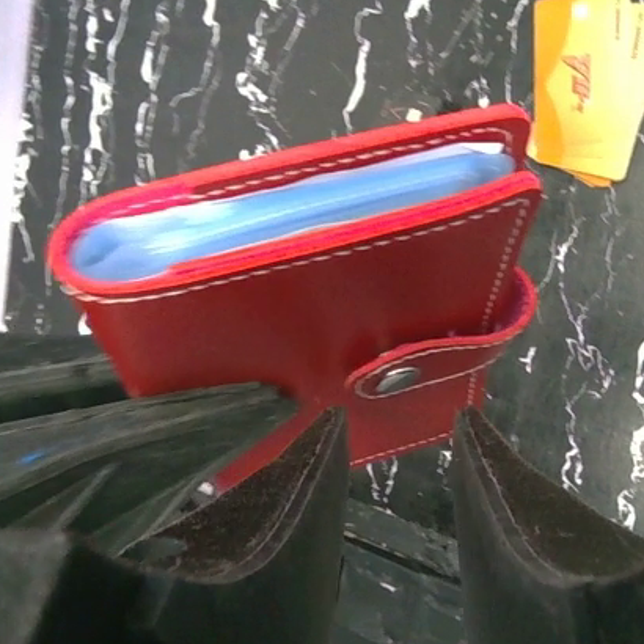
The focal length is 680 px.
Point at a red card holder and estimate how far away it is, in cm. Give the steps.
Position in the image: (365, 313)
Opposite edges: (109, 355), (514, 263)
Size in pixels = √((514 − 109)² + (355 − 263)²) = 415 px
Physical size ≈ 7.1 cm
Distance from the camera = focal length × physical size ÷ size in pixels = 680 × 7.1 ÷ 415 = 11.6 cm
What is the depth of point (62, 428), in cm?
12.2
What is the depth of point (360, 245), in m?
0.10
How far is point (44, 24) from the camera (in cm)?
59.5
